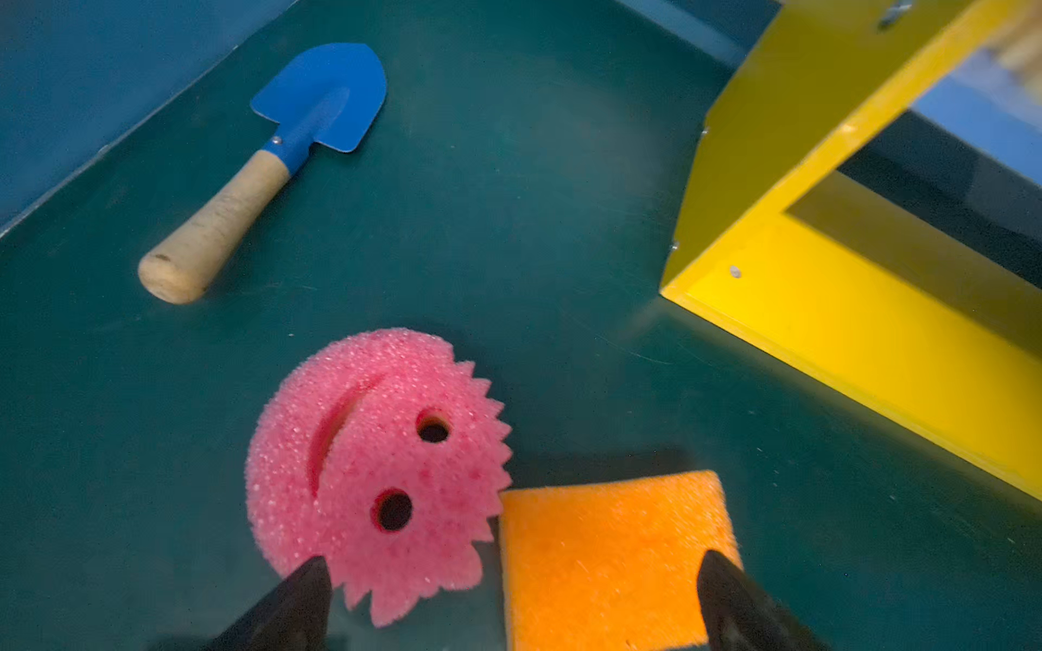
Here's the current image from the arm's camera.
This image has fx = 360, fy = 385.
Input: So that the arms' paths don't cross, which object should the left-hand arm in the image handle, the orange sponge at (605, 548) or the blue toy trowel? Format: JSON
Output: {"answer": "the blue toy trowel"}
Input: If this photo were flipped upside down, would the orange sponge at (605, 548) appear below the blue toy trowel? Format: JSON
Output: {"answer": "no"}
Input: From the camera's view, the space between the orange sponge at (605, 548) and the pink sponge at (377, 478) lies on which side of the pink sponge at (377, 478), right or left? Format: JSON
Output: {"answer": "right"}
Input: Suppose a haze effect is added that grows stronger toward the bottom of the picture; which of the orange sponge at (605, 548) or the blue toy trowel looks hazier? Format: JSON
Output: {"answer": "the orange sponge"}
Input: As a diptych made by cutting this image in two, which panel shows the blue toy trowel, left or right? Format: JSON
Output: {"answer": "left"}
Input: Assuming they are the same real size, which would fill more of this camera's frame, the pink sponge at (377, 478) or the blue toy trowel? Format: JSON
Output: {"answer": "the pink sponge"}
